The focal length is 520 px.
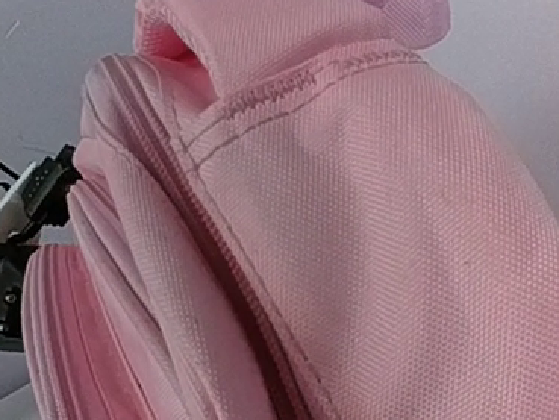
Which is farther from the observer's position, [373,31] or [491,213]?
[373,31]

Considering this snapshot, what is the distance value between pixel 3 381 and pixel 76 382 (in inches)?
28.01

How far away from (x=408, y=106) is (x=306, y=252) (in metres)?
0.036

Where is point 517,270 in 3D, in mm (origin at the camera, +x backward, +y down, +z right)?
(-89, 11, 44)

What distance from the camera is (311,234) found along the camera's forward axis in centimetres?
10.0

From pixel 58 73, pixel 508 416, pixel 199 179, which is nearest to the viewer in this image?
pixel 508 416

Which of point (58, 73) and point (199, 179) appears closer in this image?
point (199, 179)

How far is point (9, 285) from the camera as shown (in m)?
0.303

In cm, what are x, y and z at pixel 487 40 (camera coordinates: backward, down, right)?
(-47.0, -17.0, 20.2)

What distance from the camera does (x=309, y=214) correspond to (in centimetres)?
10.1

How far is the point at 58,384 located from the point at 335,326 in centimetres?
8.0

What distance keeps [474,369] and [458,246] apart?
23 millimetres

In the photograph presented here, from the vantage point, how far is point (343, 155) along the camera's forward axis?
0.104m

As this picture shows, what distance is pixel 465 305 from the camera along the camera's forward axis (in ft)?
0.297

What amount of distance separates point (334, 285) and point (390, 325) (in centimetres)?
1.3

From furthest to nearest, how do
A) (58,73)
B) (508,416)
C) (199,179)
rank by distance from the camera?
(58,73)
(199,179)
(508,416)

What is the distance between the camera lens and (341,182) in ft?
0.337

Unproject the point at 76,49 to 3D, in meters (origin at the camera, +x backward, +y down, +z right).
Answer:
(-0.645, -0.219, -0.270)

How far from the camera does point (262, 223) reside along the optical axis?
101 millimetres

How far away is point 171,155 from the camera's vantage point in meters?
0.108

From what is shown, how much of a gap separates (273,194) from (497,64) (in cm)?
45.0

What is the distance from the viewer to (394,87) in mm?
106
